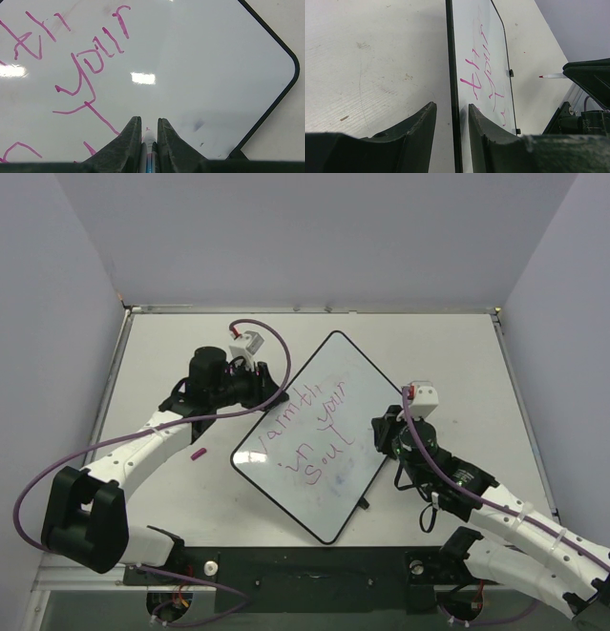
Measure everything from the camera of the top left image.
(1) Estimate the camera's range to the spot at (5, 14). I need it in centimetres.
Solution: 23.1 cm.
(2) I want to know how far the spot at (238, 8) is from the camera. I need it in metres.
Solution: 0.265 m.
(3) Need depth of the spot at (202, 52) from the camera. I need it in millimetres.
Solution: 259 mm.
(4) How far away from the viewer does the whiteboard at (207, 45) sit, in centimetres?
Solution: 26.0 cm.
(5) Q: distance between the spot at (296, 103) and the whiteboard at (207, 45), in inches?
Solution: 5.8 in.
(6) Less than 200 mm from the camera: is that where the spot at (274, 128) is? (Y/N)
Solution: N.
